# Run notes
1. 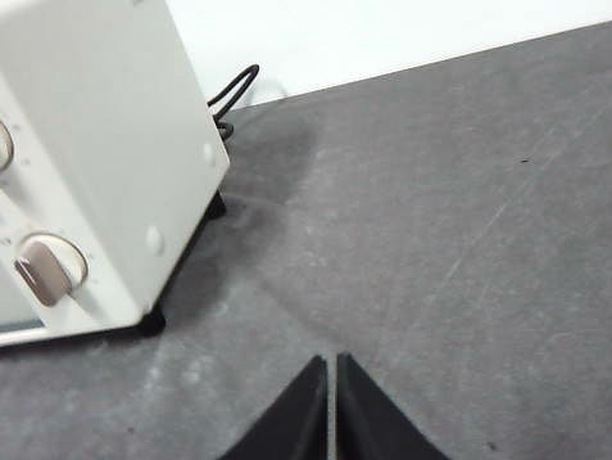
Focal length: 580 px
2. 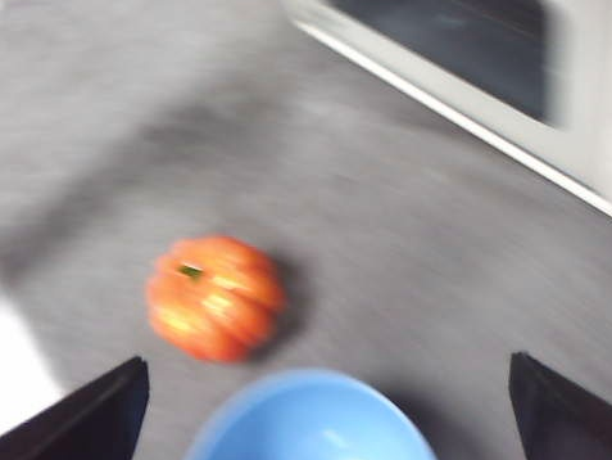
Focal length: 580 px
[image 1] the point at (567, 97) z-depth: 49.6 centimetres
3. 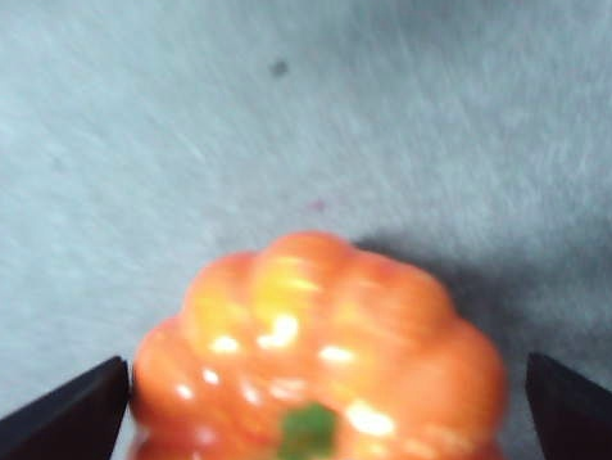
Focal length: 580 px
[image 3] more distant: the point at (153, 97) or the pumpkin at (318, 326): the point at (153, 97)
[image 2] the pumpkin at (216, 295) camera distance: 36.6 centimetres
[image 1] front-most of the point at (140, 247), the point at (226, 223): the point at (140, 247)
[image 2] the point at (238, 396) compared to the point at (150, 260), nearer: the point at (238, 396)
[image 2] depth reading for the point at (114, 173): 52.7 centimetres
